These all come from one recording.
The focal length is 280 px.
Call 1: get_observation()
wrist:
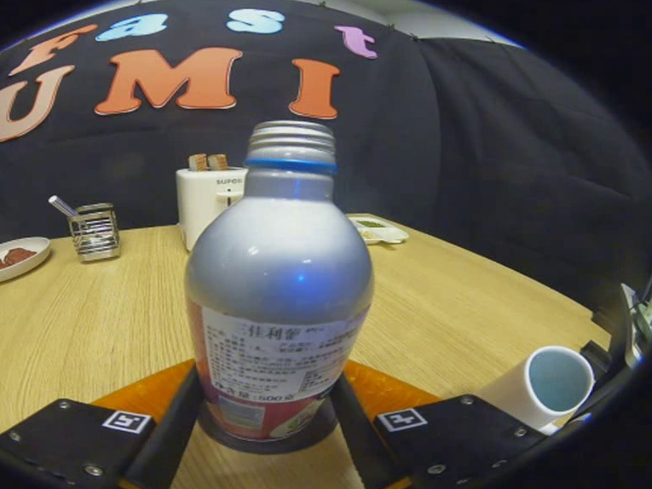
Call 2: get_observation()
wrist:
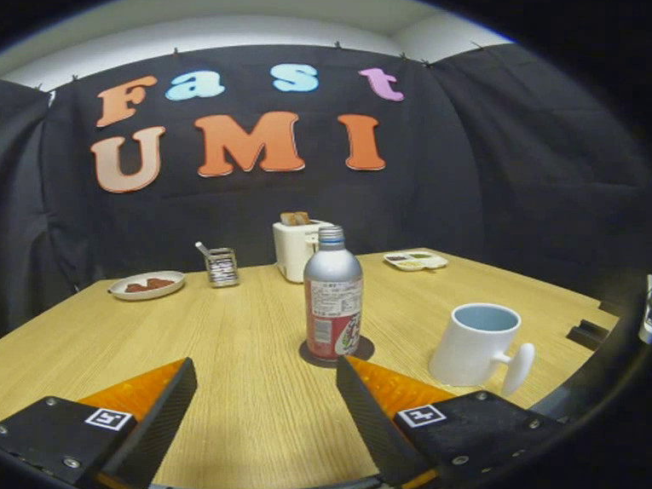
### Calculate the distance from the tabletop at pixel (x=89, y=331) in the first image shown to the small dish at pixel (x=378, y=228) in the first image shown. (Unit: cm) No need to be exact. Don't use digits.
Fifty-three centimetres

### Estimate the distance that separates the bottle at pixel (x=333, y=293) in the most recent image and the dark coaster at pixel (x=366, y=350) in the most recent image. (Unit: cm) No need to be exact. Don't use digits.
Ten centimetres

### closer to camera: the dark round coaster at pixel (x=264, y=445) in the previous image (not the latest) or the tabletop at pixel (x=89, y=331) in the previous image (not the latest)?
The dark round coaster

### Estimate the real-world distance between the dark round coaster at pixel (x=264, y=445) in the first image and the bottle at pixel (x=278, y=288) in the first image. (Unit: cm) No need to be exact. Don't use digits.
Twelve centimetres

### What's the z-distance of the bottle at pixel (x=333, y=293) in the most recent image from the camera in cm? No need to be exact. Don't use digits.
Twenty-seven centimetres

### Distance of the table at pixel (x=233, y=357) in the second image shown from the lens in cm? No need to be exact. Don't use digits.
Thirty centimetres

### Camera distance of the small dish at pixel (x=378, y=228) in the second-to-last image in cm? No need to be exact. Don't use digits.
Fifty-seven centimetres

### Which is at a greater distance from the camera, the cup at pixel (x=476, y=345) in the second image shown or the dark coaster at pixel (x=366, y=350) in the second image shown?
The dark coaster

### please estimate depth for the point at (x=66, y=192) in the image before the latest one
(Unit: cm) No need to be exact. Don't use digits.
Thirty-nine centimetres

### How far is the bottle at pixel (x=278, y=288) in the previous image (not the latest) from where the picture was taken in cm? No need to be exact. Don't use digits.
Seven centimetres

